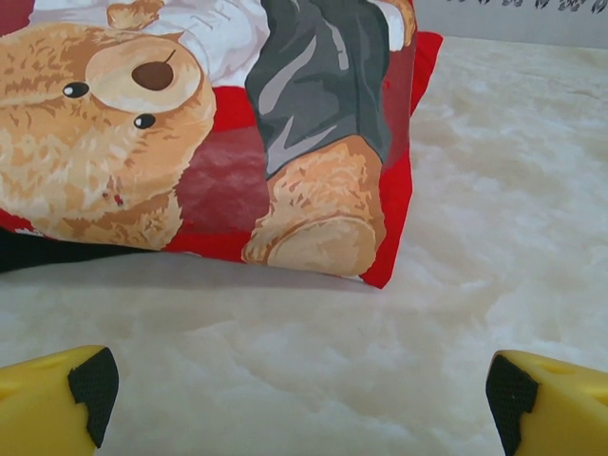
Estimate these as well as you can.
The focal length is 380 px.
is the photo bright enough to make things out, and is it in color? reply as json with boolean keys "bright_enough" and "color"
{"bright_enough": true, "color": true}

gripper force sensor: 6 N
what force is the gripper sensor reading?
the gripper force sensor reads 6 N.

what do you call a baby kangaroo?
a joey

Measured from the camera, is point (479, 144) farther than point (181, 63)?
yep

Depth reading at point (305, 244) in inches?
6.1 inches

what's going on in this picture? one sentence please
a red item printed with a cartoon teddy bear lies on a pale marble-look surface, with two yellow gripper fingers with dark pads at the bottom corners.

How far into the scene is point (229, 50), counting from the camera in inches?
6.4 inches

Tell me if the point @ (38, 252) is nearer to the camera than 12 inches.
yep

